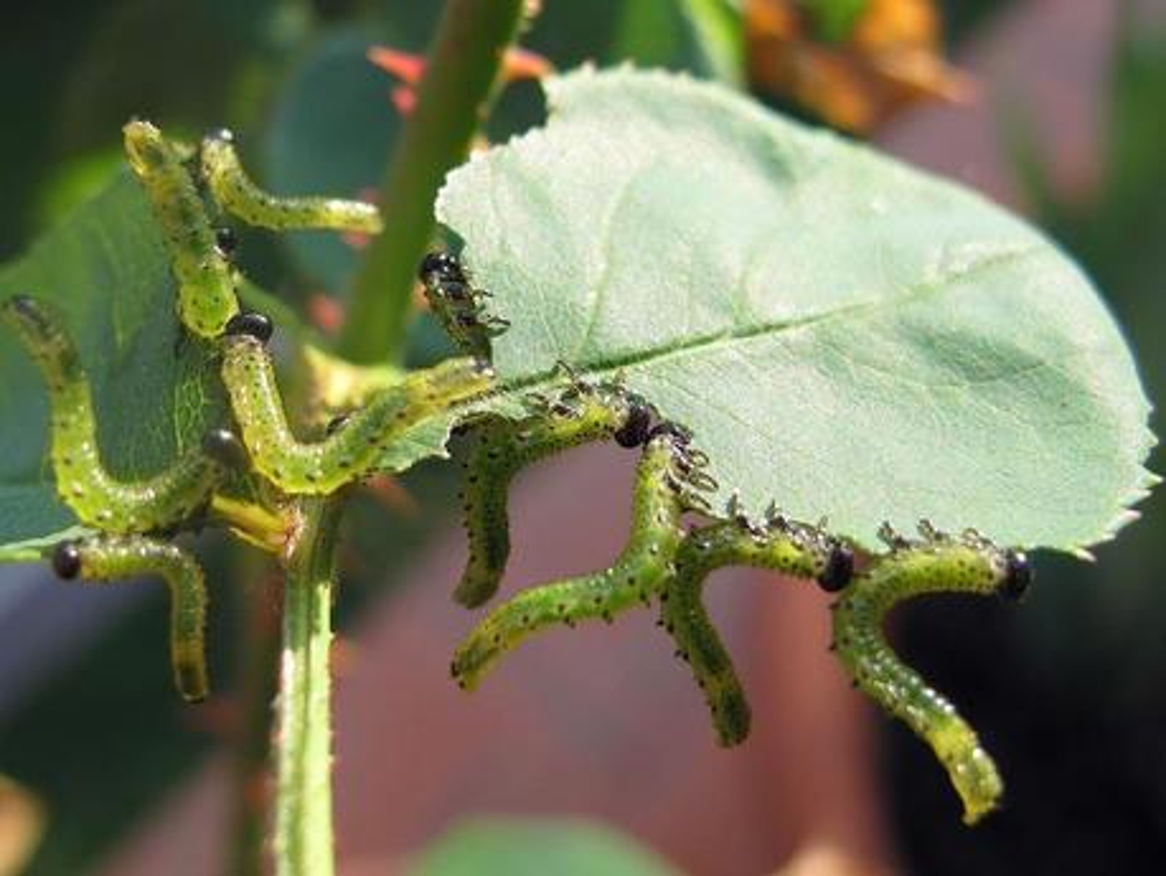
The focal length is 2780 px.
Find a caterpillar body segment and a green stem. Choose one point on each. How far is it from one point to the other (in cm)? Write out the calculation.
Caterpillar body segment: at (905, 681), depth ≈ 14.0 cm
Green stem: at (306, 699), depth ≈ 12.4 cm
Difference in the image plane ≈ 2.9 cm
Depth difference = 14.0 - 12.4 = 1.6 cm
Straight-line distance = √(difference in the image plane² + depth difference²) = √(2.9² + 1.6²) = 3.3 cm
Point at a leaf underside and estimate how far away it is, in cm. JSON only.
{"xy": [809, 313], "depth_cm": 14.6}
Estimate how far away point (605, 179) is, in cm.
15.0
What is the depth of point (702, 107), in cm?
16.3
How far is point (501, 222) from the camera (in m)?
0.143
